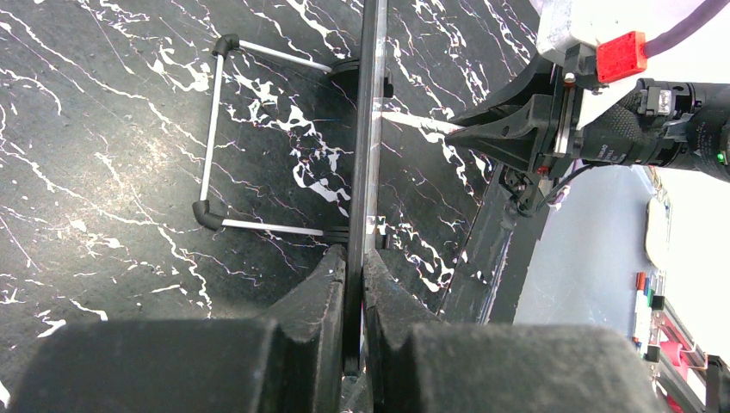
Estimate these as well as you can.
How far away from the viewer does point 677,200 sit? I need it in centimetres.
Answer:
89.6 centimetres
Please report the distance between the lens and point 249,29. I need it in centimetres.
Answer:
31.7 centimetres
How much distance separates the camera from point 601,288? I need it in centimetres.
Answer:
62.5 centimetres
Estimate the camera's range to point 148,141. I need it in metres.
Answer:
0.260 metres
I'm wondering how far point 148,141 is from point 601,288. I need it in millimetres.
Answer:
693 millimetres
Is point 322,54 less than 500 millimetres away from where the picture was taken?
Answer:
yes
